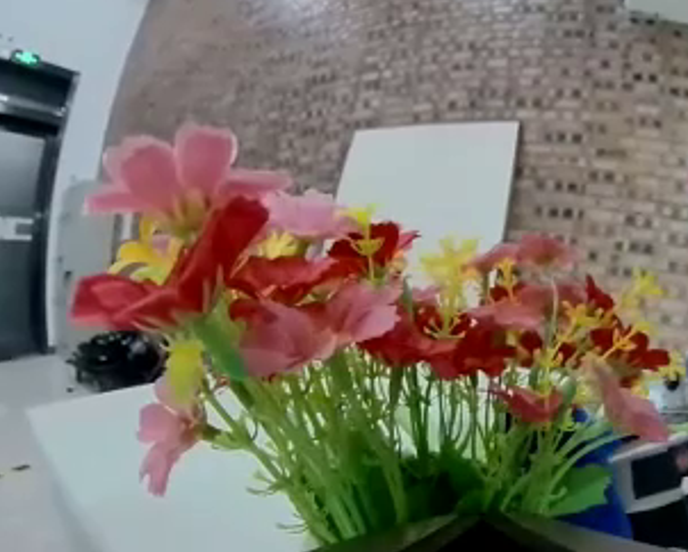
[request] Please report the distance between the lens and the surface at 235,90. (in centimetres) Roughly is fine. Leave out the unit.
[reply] 273
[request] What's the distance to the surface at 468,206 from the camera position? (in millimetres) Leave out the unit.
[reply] 1449
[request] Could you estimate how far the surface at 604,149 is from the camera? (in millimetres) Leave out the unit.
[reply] 1241
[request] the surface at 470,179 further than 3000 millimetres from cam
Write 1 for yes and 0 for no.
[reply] 0
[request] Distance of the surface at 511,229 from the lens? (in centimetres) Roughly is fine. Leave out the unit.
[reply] 146
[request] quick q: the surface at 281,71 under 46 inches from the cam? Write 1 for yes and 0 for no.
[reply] 0
